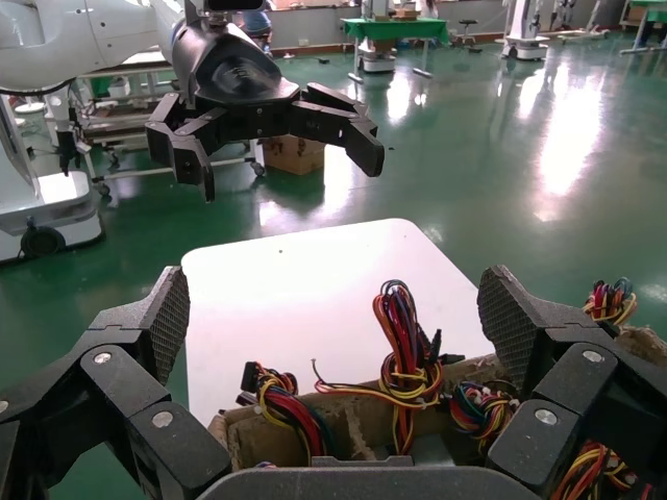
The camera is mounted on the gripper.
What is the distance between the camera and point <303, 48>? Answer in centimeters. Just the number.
579.2

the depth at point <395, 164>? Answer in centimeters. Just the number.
301.0

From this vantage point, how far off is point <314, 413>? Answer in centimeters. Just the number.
34.1

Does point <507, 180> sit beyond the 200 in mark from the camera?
No.

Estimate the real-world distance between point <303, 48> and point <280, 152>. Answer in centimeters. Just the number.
355.1

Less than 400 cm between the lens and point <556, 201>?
Yes.

